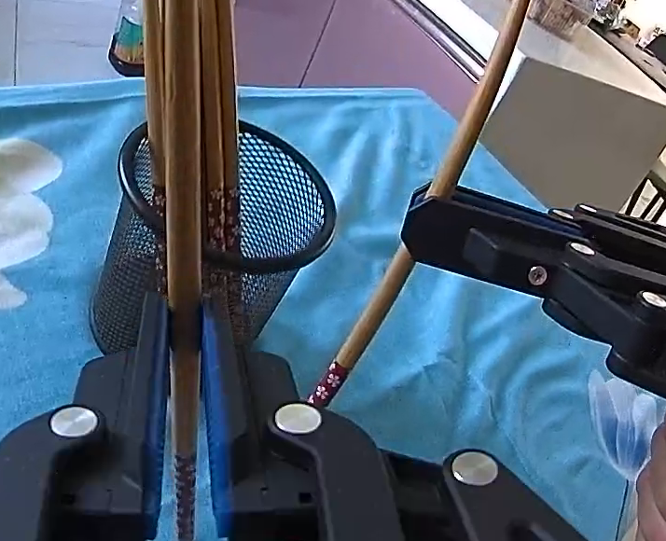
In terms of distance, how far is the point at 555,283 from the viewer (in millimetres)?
145

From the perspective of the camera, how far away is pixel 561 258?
0.145 meters

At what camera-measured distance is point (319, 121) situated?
1.568 ft

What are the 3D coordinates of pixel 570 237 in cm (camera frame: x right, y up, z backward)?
(6.7, 0.6, -15.1)

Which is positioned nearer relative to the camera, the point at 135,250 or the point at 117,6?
the point at 135,250

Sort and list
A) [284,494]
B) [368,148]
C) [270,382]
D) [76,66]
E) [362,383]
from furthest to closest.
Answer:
[76,66] → [368,148] → [362,383] → [270,382] → [284,494]

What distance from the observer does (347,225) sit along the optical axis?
39.6 centimetres

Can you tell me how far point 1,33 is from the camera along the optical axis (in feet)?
5.057

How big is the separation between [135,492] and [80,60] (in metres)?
1.877

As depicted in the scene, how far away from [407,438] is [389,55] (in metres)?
0.701

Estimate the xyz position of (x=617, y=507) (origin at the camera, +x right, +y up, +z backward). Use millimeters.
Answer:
(198, -162, -327)

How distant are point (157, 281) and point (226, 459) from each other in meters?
0.138

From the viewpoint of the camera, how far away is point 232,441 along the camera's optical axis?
3.23 inches

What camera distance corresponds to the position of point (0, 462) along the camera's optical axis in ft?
0.218

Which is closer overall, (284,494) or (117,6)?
(284,494)

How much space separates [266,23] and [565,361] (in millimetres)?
1062

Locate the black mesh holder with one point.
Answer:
(273, 228)

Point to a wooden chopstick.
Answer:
(180, 120)

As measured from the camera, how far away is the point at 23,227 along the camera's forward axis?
0.272m
